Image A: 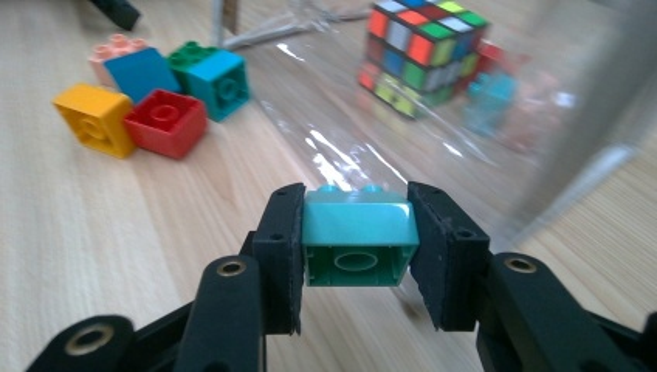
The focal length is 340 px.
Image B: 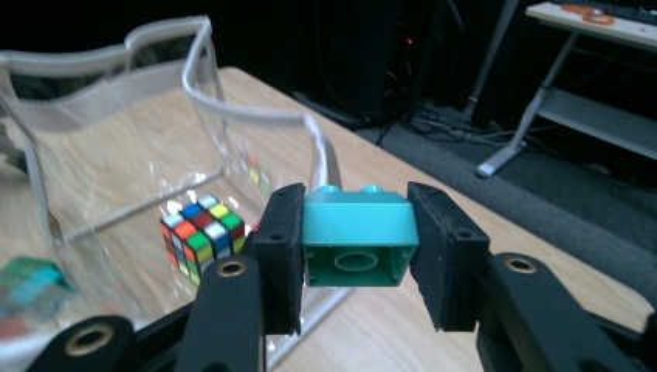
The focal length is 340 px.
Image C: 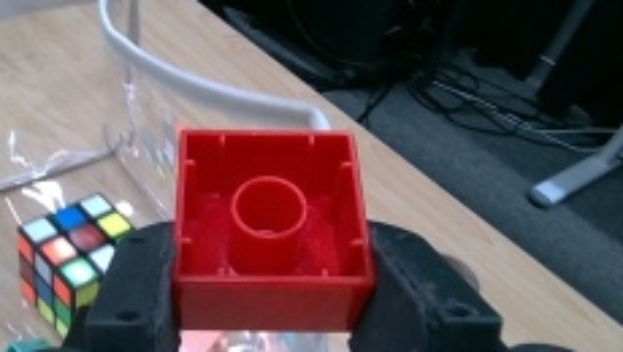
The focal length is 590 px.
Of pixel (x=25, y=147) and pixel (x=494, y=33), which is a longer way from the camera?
Pixel (x=494, y=33)

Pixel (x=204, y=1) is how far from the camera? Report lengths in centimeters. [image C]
177.3 centimetres

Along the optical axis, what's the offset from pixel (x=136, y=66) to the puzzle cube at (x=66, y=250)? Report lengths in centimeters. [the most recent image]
8.2 centimetres

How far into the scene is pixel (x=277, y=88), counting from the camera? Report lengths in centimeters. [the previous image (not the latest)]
176.6 centimetres

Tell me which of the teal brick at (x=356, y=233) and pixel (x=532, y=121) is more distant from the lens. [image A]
Pixel (x=532, y=121)

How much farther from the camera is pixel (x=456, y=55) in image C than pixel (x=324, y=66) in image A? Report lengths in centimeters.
203.7 centimetres

